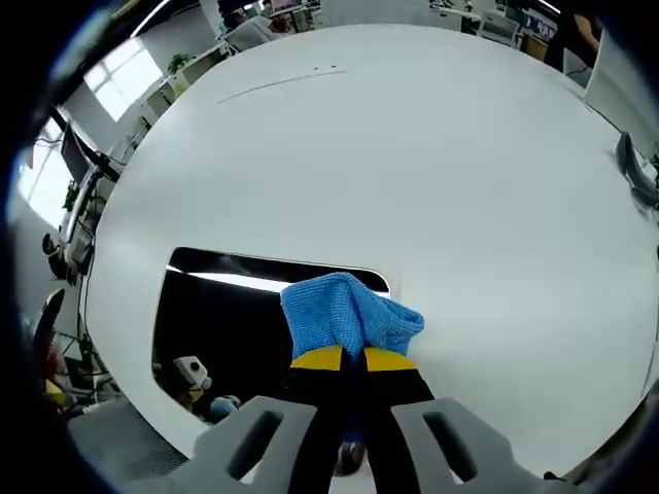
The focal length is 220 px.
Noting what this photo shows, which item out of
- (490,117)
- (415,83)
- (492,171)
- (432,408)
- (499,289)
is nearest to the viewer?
(432,408)

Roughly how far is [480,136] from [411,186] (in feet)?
0.396

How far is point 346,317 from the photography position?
0.362 feet

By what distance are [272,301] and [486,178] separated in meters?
0.210

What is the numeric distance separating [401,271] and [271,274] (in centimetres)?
9.4

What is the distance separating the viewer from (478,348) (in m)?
0.117

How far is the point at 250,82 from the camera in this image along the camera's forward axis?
0.321 meters

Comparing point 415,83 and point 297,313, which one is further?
point 415,83

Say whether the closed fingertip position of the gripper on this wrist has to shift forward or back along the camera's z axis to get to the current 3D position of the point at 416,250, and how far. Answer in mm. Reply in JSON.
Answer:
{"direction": "forward", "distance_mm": 21}

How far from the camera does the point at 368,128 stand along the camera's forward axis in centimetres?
20.1

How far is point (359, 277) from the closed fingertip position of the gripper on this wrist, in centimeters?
4.1

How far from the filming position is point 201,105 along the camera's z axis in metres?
0.341

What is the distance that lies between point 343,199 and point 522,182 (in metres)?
0.182

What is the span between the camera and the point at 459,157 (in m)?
0.171

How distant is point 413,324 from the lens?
0.104 metres

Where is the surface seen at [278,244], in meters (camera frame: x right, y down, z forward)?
(-0.050, -0.005, 0.168)

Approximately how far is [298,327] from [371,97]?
270mm

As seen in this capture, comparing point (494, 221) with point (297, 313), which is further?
point (494, 221)

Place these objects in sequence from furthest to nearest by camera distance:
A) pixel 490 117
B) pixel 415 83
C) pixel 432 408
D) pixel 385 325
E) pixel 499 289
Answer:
pixel 415 83, pixel 490 117, pixel 499 289, pixel 385 325, pixel 432 408

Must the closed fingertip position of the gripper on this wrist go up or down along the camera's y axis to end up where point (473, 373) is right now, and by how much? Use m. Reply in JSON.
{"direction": "down", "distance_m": 0.028}

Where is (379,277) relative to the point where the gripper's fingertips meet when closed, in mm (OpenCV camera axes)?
(14, -38, 13)

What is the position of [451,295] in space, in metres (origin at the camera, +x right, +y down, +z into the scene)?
(0.075, 0.031, 0.133)

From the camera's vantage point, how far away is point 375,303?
0.106 m

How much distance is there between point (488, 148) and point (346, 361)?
23.4 centimetres

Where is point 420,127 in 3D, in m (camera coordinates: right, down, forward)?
(0.084, -0.132, 0.192)

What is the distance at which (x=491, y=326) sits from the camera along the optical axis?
120mm

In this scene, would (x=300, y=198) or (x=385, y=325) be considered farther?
(x=300, y=198)
